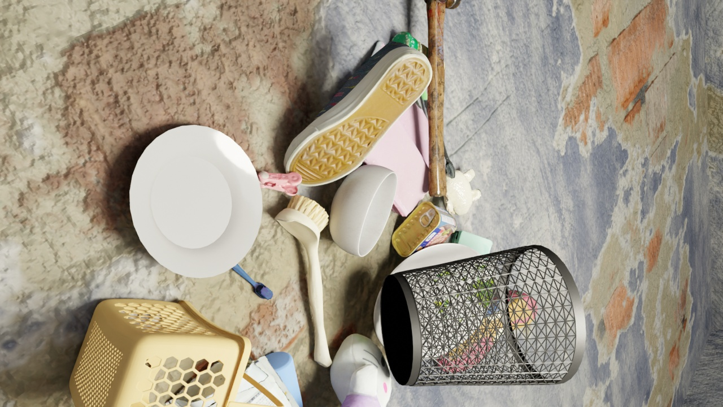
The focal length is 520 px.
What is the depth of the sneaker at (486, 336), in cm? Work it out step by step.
Opposite edges: (450, 372), (530, 296)
Real size parallel to the image plane ≈ 22.4 cm
Apparent size = sqrt((530 - 450)^2 + (372 - 296)^2) = 110 px
Distance from the camera = focal length * real size / apparent size = 520 * 22.4 / 110 = 105.9 cm
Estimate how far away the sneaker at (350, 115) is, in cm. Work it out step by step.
Opposite edges: (427, 57), (302, 185)
Real size parallel to the image plane ≈ 23.6 cm
Apparent size = sqrt((427 - 302)^2 + (185 - 57)^2) = 179 px
Distance from the camera = focal length * real size / apparent size = 520 * 23.6 / 179 = 68.6 cm
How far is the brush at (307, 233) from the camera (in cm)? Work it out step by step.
Opposite edges: (288, 203), (331, 362)
Real size parallel to the image plane ≈ 23.1 cm
Apparent size = sqrt((331 - 288)^2 + (362 - 203)^2) = 165 px
Distance from the camera = focal length * real size / apparent size = 520 * 23.1 / 165 = 72.8 cm
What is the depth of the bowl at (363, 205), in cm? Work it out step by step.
Opposite edges: (377, 165), (347, 253)
Real size parallel to the image plane ≈ 13.3 cm
Apparent size = sqrt((377 - 347)^2 + (253 - 165)^2) = 93 px
Distance from the camera = focal length * real size / apparent size = 520 * 13.3 / 93 = 74.4 cm
